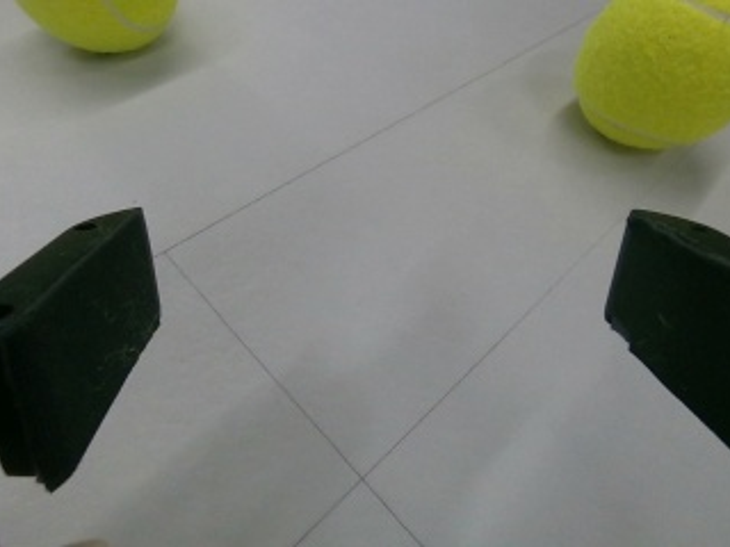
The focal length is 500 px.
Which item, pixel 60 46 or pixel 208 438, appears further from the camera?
pixel 60 46

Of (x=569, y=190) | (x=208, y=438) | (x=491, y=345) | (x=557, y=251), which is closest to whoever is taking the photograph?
(x=208, y=438)

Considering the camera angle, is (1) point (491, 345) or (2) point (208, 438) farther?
(1) point (491, 345)

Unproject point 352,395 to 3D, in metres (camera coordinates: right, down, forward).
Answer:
(-0.004, 0.034, 0.137)

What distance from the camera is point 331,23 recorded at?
0.247 metres

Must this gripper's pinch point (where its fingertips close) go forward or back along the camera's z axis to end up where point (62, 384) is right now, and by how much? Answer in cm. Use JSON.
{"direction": "back", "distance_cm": 4.3}

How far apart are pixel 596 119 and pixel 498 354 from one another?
118mm

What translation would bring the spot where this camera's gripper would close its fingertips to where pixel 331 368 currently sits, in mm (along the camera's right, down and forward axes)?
(-11, 31, 33)

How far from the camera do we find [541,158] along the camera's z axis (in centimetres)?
20.8

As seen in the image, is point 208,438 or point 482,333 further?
point 482,333

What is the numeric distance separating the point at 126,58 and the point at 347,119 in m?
0.101

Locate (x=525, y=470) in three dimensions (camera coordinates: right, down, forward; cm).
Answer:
(4.2, 5.2, 13.1)

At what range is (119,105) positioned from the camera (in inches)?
7.62

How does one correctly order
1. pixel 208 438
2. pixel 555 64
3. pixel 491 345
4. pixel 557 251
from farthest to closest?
pixel 555 64 → pixel 557 251 → pixel 491 345 → pixel 208 438

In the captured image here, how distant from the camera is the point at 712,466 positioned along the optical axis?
14.0cm

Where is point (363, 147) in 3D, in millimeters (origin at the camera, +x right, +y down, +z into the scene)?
(-1, -50, 198)

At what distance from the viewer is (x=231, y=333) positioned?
0.468 feet

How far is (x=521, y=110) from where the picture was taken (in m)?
0.226

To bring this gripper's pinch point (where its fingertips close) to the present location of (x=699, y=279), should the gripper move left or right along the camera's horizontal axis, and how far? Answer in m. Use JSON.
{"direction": "right", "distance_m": 0.049}

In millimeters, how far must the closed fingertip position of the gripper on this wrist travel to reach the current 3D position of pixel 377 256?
59

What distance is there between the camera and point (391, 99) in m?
0.217

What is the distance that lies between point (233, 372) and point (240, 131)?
0.336ft

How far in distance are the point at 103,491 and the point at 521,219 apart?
15.7 centimetres

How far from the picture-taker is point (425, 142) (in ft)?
0.668

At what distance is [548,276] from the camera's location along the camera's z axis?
0.562ft

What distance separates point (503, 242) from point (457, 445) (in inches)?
3.03
